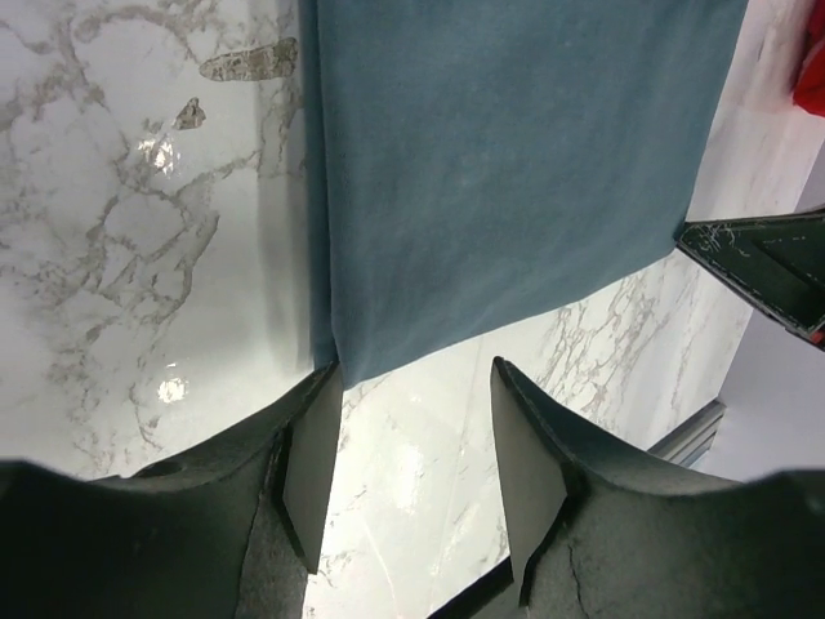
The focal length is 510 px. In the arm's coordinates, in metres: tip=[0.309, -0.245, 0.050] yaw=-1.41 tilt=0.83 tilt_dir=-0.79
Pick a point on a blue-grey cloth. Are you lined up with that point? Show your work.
Blue-grey cloth: pixel (513, 145)
Spot straight below the gripper: (367, 346)
Offset right in the image ~ 0.064 m
Offset up in the image ~ 0.057 m
Image right, in the arm's axes = (cos(yaw), sin(yaw)) = (cos(-1.41), sin(-1.41)) = (0.160, -0.987)
Image up, in the arm's axes = (-sin(yaw), cos(yaw)) = (0.987, 0.160)
Move = offset right * image right + offset up * image up = 0.064 * (0.160, -0.987) + 0.057 * (0.987, 0.160) = (0.066, -0.054) m
New position = tip + move = (0.309, -0.245) + (0.066, -0.054) = (0.375, -0.299) m
Distance to move = sqrt(0.066**2 + (-0.054)**2) = 0.085 m
Lined up (within 0.02 m)? 0.085 >= 0.02, so no
